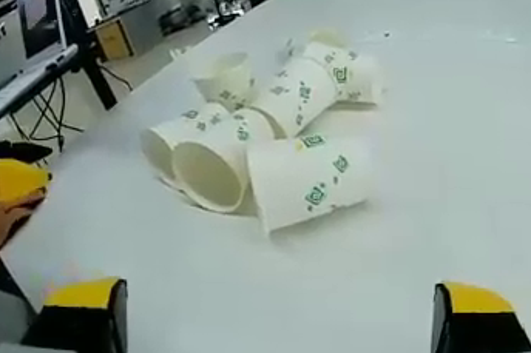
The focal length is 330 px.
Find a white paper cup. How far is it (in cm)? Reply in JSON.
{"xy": [301, 88], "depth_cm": 32.9}
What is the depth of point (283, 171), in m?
0.215
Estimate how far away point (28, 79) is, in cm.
44.6
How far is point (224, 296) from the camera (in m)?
0.209
